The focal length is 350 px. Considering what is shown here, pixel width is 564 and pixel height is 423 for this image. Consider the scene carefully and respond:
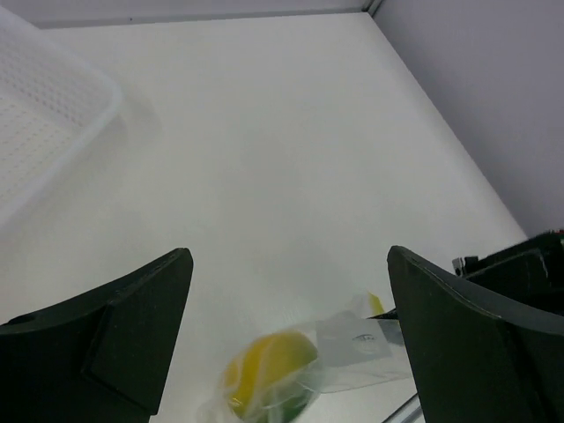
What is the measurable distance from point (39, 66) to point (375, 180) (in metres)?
0.51

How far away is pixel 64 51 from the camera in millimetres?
384

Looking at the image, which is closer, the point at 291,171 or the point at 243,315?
the point at 243,315

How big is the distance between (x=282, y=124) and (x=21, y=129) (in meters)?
0.36

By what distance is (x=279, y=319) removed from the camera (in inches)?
17.56

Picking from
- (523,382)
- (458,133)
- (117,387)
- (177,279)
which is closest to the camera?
(523,382)

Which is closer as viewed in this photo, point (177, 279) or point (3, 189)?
point (177, 279)

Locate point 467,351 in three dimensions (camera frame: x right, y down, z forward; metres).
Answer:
(0.044, 0.034, 0.083)

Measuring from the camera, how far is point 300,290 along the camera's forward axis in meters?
0.47

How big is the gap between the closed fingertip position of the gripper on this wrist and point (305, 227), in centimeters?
36.7

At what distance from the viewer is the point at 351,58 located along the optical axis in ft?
2.38

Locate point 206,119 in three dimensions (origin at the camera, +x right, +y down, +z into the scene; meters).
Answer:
(-0.124, -0.144, 0.535)

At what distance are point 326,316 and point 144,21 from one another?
22.19 inches

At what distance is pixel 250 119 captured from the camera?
565 mm

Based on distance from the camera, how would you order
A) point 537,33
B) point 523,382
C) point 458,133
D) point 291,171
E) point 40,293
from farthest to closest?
point 458,133 → point 537,33 → point 291,171 → point 40,293 → point 523,382

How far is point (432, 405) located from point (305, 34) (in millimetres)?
737

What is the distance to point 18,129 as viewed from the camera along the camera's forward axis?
0.43m

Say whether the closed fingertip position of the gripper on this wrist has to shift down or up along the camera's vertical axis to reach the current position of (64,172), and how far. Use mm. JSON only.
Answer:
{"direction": "up", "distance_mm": 69}

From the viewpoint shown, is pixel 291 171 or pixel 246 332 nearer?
pixel 246 332

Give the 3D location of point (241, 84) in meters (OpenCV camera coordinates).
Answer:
(-0.078, -0.220, 0.590)

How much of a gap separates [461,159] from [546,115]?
15.8cm

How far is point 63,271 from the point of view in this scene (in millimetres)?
383

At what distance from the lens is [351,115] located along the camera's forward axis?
651mm

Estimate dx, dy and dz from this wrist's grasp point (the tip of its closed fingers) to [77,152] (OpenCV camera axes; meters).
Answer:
(-0.213, -0.080, 0.196)

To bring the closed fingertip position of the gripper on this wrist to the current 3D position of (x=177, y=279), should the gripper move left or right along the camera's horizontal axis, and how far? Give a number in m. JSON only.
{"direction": "left", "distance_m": 0.043}

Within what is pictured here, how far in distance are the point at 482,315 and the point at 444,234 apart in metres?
0.58

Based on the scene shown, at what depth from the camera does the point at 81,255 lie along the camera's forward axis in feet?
1.30
